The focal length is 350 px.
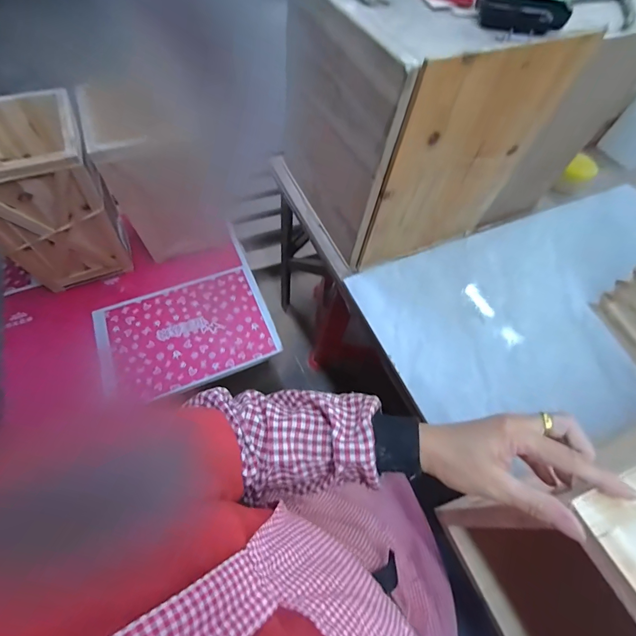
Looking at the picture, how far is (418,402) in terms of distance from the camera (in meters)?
0.570

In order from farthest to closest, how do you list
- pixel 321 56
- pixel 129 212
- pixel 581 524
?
pixel 129 212 > pixel 321 56 > pixel 581 524

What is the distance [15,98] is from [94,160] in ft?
0.905

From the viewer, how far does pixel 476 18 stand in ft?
1.441

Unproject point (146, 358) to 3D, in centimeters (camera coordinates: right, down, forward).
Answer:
(-41.8, 9.4, 83.6)

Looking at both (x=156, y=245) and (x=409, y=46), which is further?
(x=156, y=245)

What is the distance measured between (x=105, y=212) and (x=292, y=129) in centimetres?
46.1

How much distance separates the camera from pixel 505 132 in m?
0.523

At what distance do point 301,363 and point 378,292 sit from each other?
2.333 feet

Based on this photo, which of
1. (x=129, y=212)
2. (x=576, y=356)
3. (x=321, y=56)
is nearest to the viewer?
(x=321, y=56)

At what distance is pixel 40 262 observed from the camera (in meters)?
0.795

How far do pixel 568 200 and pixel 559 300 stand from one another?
321mm

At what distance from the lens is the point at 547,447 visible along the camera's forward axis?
29.8cm

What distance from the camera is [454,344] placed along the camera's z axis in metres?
0.619

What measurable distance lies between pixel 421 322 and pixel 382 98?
14.29 inches

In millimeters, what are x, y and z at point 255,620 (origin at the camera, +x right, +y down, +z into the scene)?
(-33, 155, 190)

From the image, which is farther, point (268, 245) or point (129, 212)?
point (268, 245)

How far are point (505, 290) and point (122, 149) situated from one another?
2.694 ft

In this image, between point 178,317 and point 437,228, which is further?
point 178,317

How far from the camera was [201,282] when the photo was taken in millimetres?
949

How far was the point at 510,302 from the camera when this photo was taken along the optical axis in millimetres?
670

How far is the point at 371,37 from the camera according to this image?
0.400 m

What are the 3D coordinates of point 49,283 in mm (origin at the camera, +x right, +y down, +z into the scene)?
(-704, -92, 878)
